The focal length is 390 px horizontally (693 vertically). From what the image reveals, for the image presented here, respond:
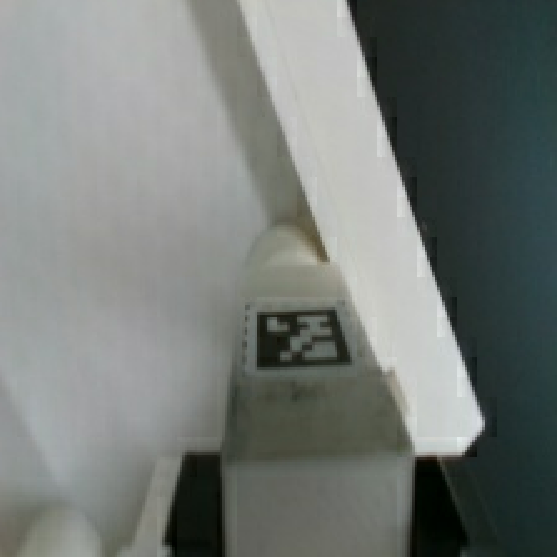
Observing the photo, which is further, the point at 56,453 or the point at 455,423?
the point at 56,453

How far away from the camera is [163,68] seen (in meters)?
0.146

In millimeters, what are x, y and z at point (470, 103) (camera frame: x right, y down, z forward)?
(75, -38, 153)

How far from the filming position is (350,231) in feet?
0.429

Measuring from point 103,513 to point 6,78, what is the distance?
0.105 meters

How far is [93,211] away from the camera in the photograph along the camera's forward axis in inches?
6.02

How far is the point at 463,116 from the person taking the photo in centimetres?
15.3

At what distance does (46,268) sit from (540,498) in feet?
0.717

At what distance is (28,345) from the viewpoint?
16.0cm

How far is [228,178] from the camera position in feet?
0.501

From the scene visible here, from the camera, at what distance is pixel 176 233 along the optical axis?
155mm

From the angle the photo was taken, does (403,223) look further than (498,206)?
No

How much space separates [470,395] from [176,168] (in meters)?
0.119

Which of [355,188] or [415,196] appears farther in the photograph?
[415,196]

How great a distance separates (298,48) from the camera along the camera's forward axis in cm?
12.2

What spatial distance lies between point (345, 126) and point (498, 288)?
84mm

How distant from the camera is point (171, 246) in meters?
0.156

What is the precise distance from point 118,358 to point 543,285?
0.176 m

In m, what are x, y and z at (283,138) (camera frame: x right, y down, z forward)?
(0.002, -0.030, 0.151)

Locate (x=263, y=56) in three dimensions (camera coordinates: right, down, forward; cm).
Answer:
(-0.5, -3.9, 12.2)
